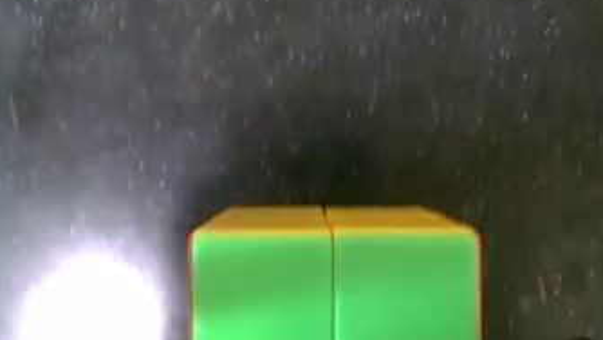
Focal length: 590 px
quick q: the spot at <40, 315> under 90 mm from the cam?
=> no
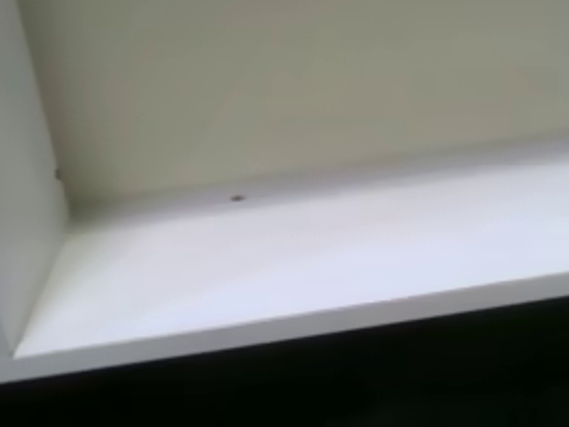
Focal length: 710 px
quick q: the spot at <35, 398> under 800 mm from the cam?
=> yes
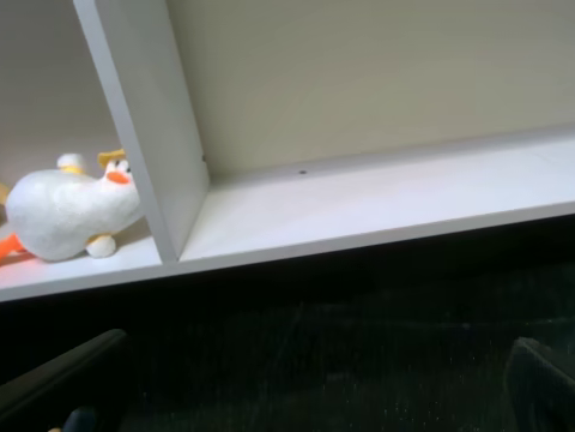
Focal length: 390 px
quick q: the spot at <556, 151> under 200 mm from the cam?
=> no
